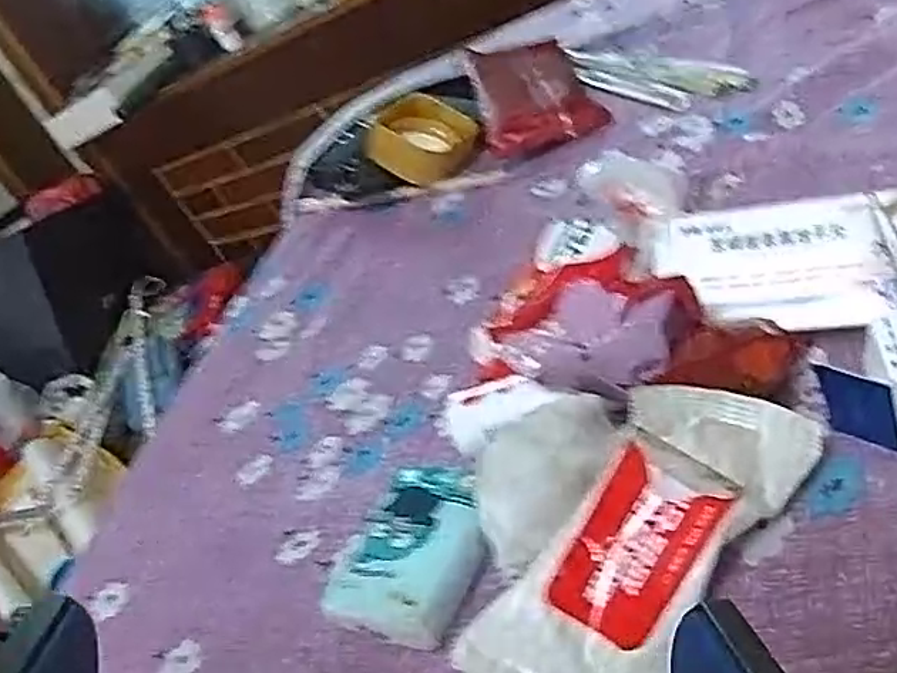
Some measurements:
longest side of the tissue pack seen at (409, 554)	72 mm
